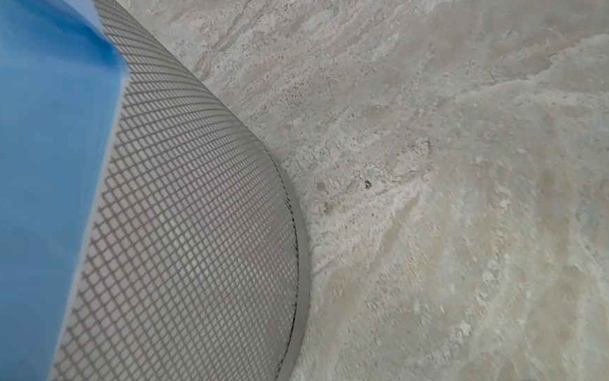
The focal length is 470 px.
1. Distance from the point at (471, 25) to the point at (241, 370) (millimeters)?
Just about 210 mm.
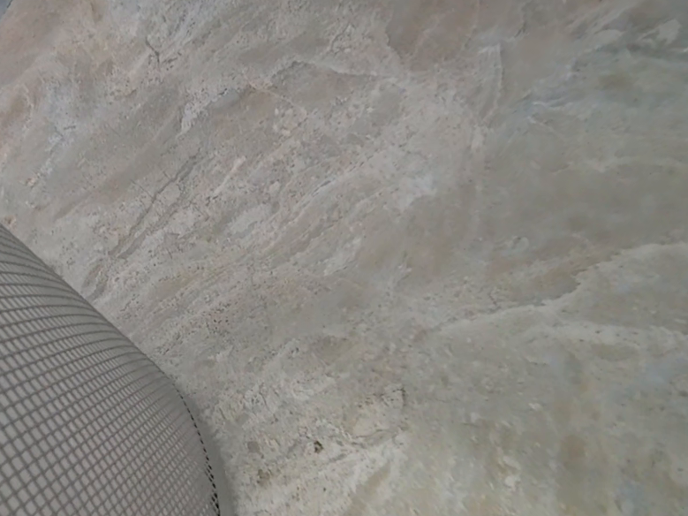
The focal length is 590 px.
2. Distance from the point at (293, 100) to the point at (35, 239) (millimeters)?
Just about 176 mm.
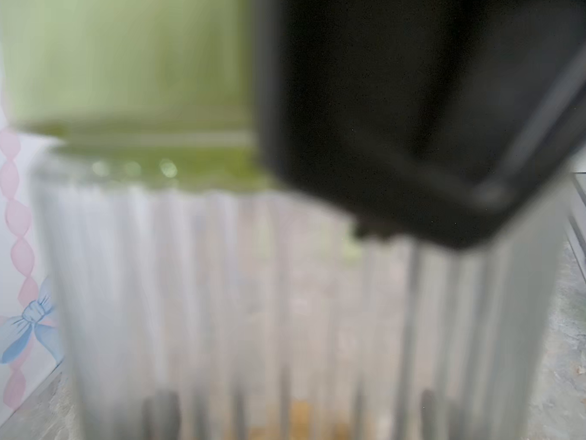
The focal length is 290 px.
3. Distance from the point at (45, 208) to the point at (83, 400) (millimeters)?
Just about 271 mm.
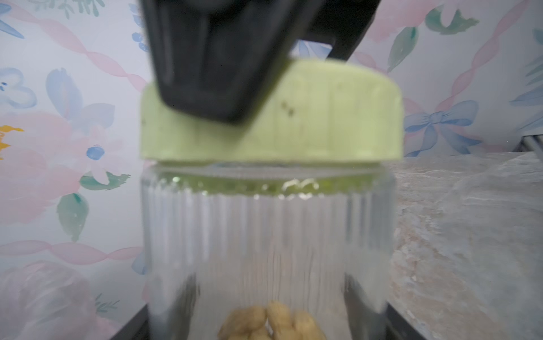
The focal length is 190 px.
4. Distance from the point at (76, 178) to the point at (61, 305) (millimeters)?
Just about 385 mm.
